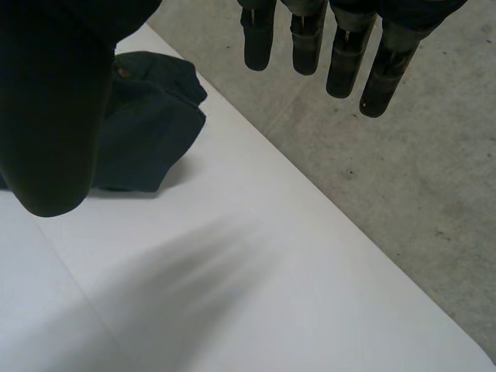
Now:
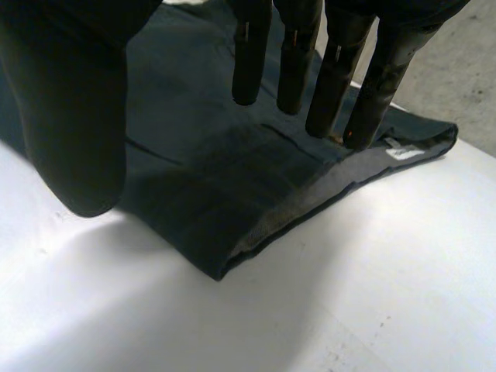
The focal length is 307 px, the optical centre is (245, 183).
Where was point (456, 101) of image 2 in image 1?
[335, 174]
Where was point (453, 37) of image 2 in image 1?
[339, 126]
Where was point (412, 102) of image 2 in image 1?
[306, 167]
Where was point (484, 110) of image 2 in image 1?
[352, 186]
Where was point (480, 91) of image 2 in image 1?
[351, 172]
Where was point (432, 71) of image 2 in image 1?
[322, 147]
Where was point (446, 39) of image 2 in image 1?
[335, 126]
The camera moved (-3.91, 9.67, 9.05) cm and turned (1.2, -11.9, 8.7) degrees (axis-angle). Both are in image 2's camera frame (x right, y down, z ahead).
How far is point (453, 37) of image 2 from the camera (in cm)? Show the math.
In image 1: (339, 126)
Lens distortion: small
Corrected for the turn = (339, 126) rotated by (-1.2, 11.9, -8.7) degrees = (403, 108)
Disparity in y = 108 - 37 = 71 px
Pixels from centre = 108 - 183 = -75 px
Depth = (focal length · move down - pixels from centre · move ahead) / disparity = (307 · 9.67 - (-75) · 9.05) / 71 = (2968.69 - (-678.75)) / 71 = 3647.44 / 71 = 51.4 cm
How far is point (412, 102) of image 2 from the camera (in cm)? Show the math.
In image 1: (306, 167)
Lens distortion: small
Corrected for the turn = (306, 167) rotated by (-1.2, 11.9, -8.7) degrees = (373, 158)
Disparity in y = 158 - 102 = 56 px
Pixels from centre = 158 - 183 = -25 px
Depth = (focal length · move down - pixels from centre · move ahead) / disparity = (307 · 9.67 - (-25) · 9.05) / 56 = (2968.69 - (-226.25)) / 56 = 3194.94 / 56 = 57.1 cm
